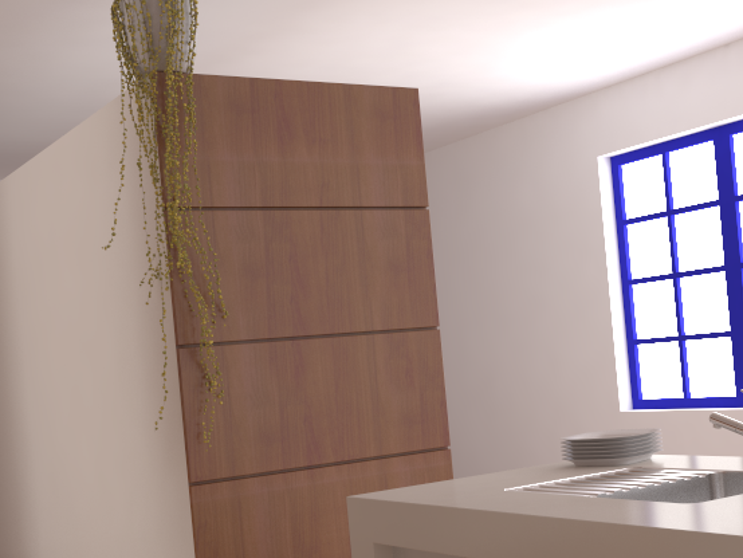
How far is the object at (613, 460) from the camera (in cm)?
299.9
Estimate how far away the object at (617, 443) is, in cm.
299.9
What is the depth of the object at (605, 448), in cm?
299.9
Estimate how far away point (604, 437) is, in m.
2.989
